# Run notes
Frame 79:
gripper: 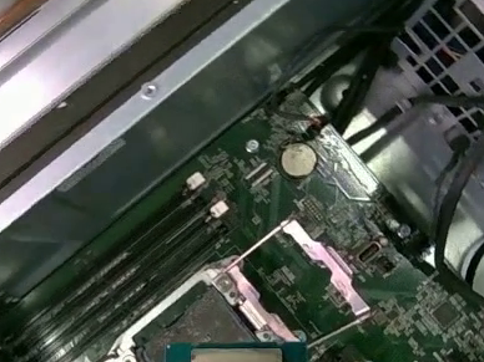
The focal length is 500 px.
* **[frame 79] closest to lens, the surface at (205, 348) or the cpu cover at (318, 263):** the surface at (205, 348)
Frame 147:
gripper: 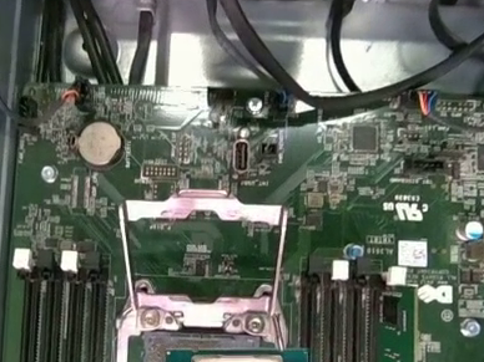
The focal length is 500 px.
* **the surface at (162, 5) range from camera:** 258 millimeters
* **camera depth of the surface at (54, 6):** 254 millimeters
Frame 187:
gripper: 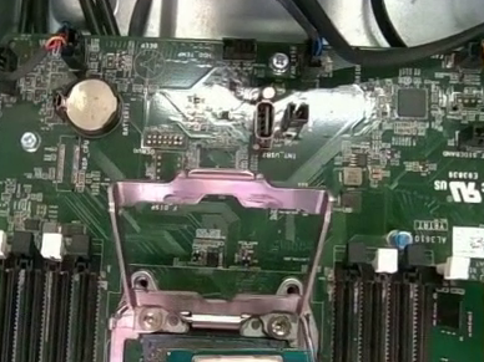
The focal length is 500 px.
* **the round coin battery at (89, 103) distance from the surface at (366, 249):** 113 millimeters
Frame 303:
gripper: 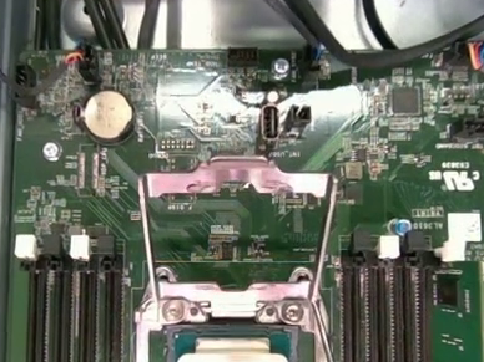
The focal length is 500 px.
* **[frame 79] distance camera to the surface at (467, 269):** 301 millimeters
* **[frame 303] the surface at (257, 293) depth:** 191 millimeters
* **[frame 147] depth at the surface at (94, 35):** 248 millimeters
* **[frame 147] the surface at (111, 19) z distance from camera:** 259 millimeters
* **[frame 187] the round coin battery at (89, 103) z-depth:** 185 millimeters
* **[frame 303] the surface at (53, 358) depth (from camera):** 186 millimeters
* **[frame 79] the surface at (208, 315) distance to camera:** 275 millimeters
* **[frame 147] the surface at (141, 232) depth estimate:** 224 millimeters
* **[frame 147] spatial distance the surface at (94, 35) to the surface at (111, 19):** 17 millimeters
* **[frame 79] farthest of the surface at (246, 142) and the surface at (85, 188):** the surface at (246, 142)
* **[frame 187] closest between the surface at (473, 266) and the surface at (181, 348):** the surface at (181, 348)
